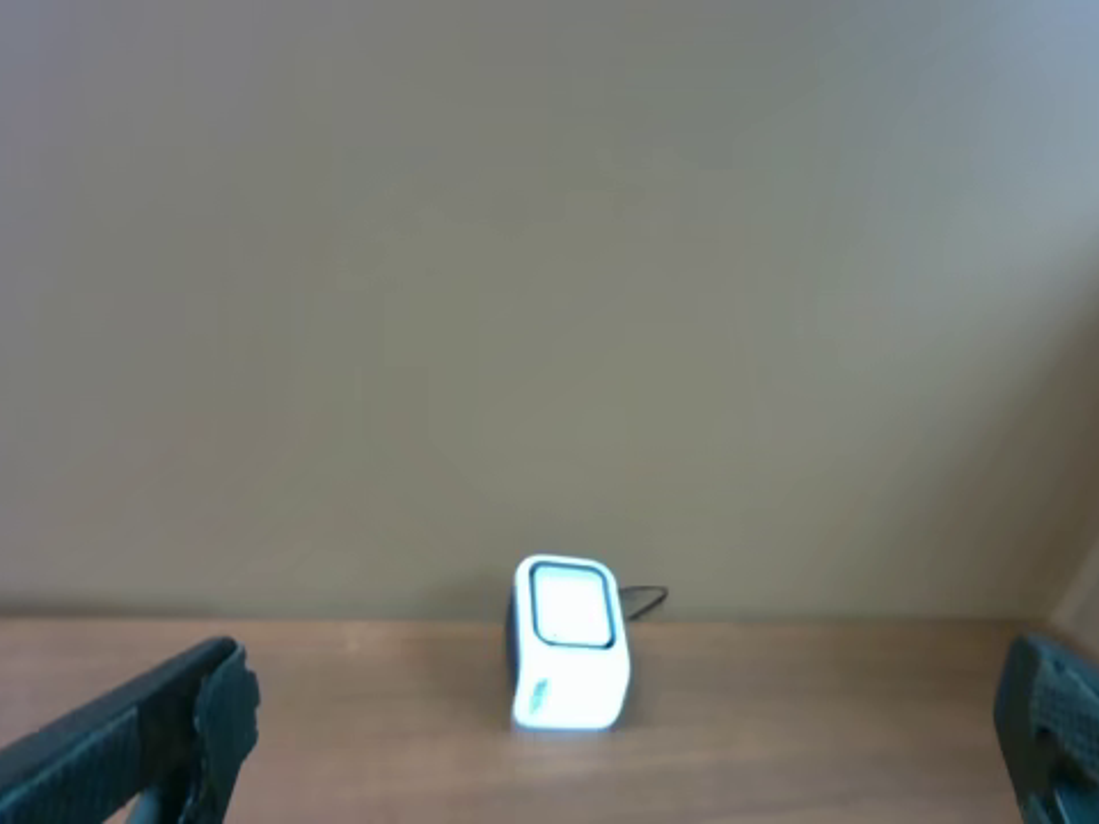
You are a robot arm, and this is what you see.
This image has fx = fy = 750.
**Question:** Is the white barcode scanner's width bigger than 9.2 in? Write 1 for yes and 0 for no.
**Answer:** 0

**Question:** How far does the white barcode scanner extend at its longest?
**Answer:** It's 5.4 in long.

